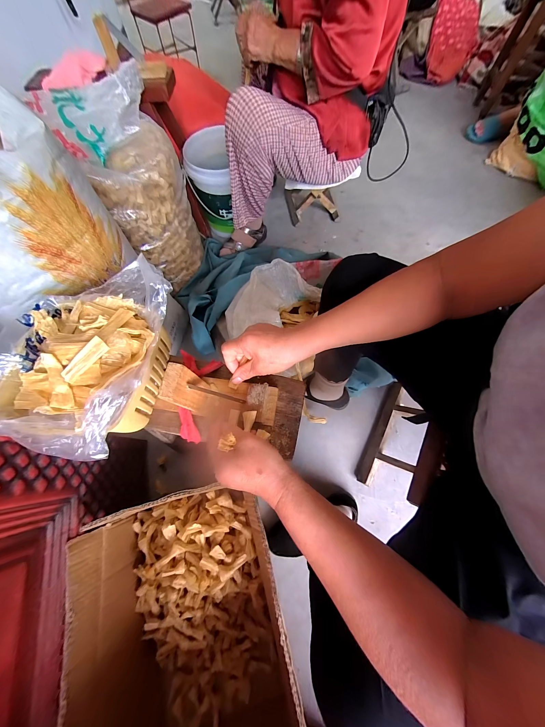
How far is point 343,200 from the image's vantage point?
1.087m

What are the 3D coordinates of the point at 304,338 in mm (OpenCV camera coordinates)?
(43, -33, 312)

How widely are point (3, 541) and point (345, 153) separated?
1.113 meters

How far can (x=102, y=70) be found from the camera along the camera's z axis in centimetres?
65.4

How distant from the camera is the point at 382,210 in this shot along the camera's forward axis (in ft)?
3.355

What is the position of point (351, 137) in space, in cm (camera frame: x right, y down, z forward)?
(22.9, -65.3, 67.9)

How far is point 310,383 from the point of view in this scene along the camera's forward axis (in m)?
0.639

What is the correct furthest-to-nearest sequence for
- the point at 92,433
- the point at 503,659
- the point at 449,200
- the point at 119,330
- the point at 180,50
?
the point at 180,50
the point at 449,200
the point at 119,330
the point at 92,433
the point at 503,659

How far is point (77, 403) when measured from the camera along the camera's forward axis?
276 mm

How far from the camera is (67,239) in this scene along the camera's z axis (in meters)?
0.378

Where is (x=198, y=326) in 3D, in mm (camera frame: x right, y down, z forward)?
(-216, -109, 689)

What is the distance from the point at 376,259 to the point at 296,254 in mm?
585

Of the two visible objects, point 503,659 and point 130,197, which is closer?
point 503,659

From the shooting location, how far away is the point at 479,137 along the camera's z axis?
1172 millimetres

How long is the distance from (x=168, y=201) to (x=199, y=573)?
866 millimetres

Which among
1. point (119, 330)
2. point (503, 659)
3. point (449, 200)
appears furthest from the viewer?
point (449, 200)

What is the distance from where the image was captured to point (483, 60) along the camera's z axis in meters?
1.299

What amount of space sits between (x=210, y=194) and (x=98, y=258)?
0.575 meters

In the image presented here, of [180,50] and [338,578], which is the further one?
[180,50]

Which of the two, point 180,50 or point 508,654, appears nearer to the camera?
point 508,654

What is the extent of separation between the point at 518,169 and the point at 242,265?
53.15 inches

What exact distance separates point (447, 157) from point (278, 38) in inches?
42.28

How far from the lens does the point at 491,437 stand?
0.841ft
